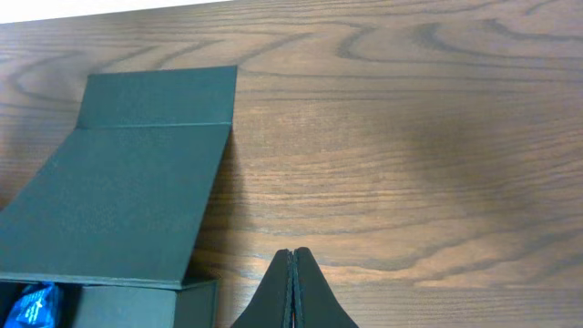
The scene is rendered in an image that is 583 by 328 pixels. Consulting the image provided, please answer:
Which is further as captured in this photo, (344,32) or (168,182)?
(344,32)

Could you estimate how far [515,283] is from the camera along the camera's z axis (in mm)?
259

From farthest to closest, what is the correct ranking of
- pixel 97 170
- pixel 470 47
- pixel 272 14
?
1. pixel 272 14
2. pixel 470 47
3. pixel 97 170

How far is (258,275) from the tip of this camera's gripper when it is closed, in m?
0.209

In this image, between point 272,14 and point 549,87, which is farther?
point 272,14

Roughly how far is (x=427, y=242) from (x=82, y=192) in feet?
1.097

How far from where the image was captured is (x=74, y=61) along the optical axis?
39.3cm

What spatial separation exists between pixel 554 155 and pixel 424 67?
0.153 m

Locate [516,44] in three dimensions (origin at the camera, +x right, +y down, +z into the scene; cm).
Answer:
(25.3, -13.1, 32.5)

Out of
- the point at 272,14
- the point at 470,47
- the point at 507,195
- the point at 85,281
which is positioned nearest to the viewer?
the point at 85,281

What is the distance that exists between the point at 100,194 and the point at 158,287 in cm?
12.2

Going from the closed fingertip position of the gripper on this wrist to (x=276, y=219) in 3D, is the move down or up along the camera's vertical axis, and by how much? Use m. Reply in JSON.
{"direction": "down", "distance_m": 0.023}

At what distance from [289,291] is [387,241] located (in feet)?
0.761

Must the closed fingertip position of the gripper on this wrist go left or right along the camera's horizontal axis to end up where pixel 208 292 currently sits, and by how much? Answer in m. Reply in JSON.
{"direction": "left", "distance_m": 0.074}

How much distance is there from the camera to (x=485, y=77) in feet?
1.042

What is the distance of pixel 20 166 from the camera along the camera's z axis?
355 millimetres

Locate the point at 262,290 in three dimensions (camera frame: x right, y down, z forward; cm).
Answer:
(-0.6, 2.9, 6.6)

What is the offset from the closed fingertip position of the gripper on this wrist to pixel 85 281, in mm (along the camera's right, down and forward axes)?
(-156, 56, 129)

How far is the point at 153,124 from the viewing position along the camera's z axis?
0.347 meters

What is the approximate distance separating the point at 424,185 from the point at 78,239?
31.9cm

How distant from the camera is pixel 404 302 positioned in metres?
0.265

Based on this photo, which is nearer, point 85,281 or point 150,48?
point 85,281

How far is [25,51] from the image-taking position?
40.8cm

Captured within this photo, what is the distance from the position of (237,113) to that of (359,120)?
138mm

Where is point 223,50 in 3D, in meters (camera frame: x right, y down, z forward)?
(-0.082, -0.140, 0.369)

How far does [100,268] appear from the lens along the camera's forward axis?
228 mm

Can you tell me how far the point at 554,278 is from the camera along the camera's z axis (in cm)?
25.7
